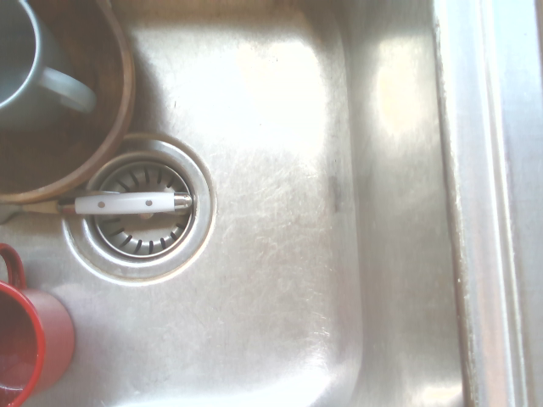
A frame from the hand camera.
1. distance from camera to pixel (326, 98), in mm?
393 millimetres
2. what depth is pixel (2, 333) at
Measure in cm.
36.1 centimetres
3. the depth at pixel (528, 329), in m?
0.194 metres
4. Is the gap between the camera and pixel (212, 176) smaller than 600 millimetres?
yes
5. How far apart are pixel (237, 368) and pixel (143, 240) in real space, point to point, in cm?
11.9 centimetres
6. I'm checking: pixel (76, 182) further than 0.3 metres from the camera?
yes
